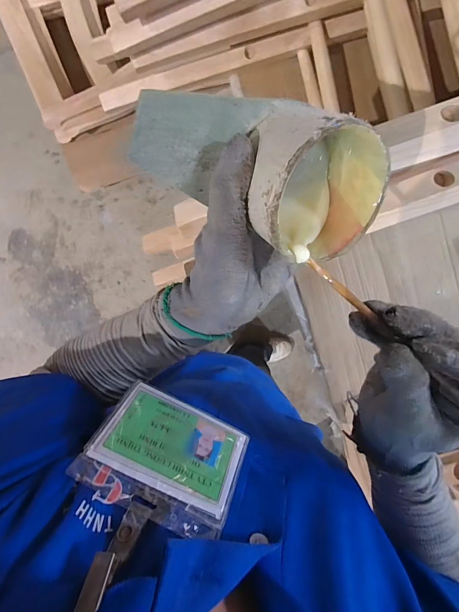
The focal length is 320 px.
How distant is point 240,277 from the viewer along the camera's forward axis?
212mm

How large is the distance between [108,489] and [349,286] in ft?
1.935

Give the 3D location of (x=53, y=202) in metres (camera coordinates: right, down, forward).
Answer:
(-0.704, -0.413, 1.290)

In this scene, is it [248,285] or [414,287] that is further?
[414,287]

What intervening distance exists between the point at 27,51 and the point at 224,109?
134.6 cm

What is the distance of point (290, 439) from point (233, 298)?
153mm

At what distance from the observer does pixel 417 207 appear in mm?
360

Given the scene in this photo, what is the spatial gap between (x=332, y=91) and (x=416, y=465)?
0.610 meters

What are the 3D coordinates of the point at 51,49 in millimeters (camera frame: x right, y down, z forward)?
(-604, -867, 1089)

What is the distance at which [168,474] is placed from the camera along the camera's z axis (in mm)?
210

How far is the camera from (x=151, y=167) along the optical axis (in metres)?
0.174

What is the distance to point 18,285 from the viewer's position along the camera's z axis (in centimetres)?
126.7

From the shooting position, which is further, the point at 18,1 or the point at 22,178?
the point at 22,178

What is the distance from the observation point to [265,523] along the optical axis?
21.1cm

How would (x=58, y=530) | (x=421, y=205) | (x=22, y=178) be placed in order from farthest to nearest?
(x=22, y=178) > (x=421, y=205) > (x=58, y=530)

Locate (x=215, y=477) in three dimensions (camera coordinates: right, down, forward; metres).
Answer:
(-0.009, 0.116, 0.219)

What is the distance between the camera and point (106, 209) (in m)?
1.320

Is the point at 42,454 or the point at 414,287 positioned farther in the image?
the point at 414,287

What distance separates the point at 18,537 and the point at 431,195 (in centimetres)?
44.1

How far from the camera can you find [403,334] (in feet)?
0.594

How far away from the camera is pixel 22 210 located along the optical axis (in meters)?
1.259

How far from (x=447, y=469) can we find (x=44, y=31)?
1622mm

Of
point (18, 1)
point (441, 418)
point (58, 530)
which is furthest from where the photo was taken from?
point (18, 1)
